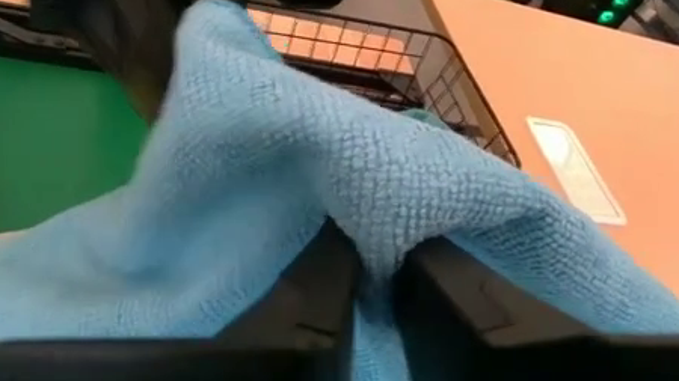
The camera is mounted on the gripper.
Of the spot at pixel [421, 192] and the spot at pixel [503, 131], the one in front from the camera's view is the spot at pixel [421, 192].
From the viewpoint, the spot at pixel [476, 32] is farther than the spot at pixel [150, 0] by approximately 736 mm.
The real-world distance between the spot at pixel [150, 0] and the spot at pixel [476, 32] is approximately 827 mm.
